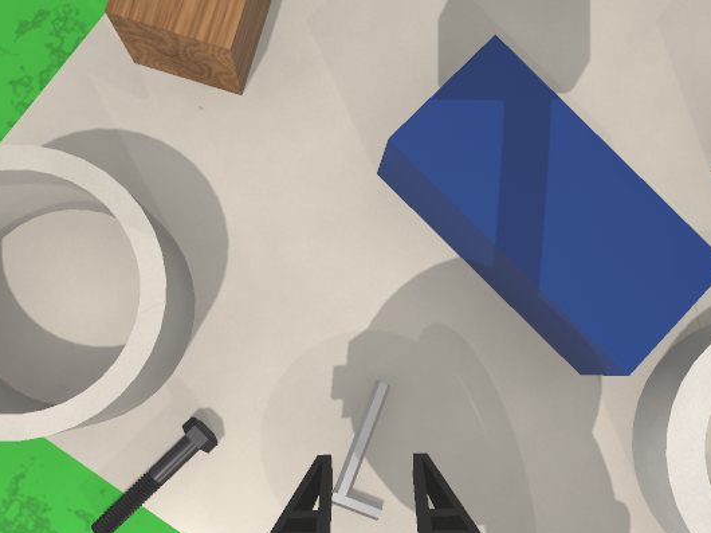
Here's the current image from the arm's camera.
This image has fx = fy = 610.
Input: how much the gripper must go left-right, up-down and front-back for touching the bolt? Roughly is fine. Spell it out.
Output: left by seventy-eight millimetres, down by fifty-four millimetres, forward by forty-nine millimetres
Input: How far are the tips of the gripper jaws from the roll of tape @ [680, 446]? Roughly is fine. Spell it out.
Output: one hundred thirty-six millimetres
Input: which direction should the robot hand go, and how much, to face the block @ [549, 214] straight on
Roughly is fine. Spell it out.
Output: right by sixty-two millimetres, up by thirty-two millimetres
